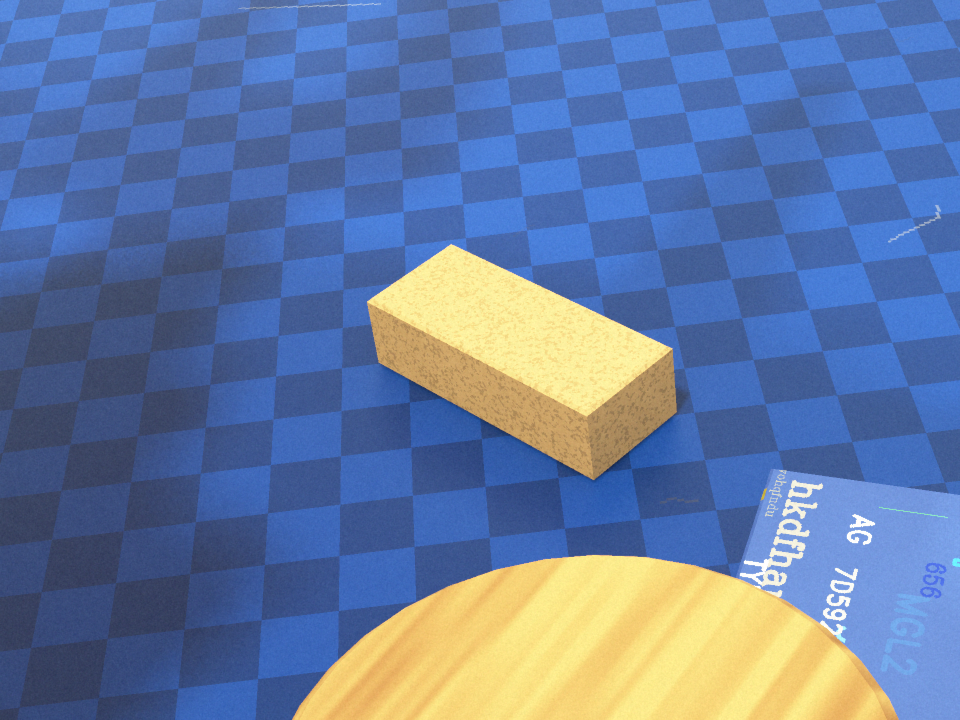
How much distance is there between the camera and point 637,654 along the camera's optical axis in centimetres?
23.4

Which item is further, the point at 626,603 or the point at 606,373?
the point at 606,373

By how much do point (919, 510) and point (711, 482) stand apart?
0.061m

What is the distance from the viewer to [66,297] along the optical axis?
496mm

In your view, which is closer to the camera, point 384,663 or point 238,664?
point 384,663

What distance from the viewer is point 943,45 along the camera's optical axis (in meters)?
0.545

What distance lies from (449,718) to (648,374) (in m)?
0.192

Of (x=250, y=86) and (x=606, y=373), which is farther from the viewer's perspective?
(x=250, y=86)

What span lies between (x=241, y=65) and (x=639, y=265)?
0.178 m

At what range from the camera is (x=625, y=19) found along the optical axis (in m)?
0.581

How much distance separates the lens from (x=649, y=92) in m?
0.544

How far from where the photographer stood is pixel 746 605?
238 mm

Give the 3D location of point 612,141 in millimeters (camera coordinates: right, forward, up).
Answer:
(38, 525, 63)

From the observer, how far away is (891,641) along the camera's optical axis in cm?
33.2

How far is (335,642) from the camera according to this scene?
383 mm

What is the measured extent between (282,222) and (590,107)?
3.95 inches

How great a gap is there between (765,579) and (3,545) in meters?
0.180

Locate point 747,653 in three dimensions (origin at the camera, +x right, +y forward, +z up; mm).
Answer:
(34, 232, -38)

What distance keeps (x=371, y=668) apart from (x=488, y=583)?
2.1 centimetres

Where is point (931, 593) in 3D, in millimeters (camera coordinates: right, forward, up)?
(85, 340, -44)

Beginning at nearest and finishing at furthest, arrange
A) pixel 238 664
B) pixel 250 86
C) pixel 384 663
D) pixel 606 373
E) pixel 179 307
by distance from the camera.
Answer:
pixel 384 663
pixel 238 664
pixel 606 373
pixel 179 307
pixel 250 86

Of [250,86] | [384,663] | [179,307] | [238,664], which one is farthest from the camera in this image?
[250,86]

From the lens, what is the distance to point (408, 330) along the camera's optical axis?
0.436m
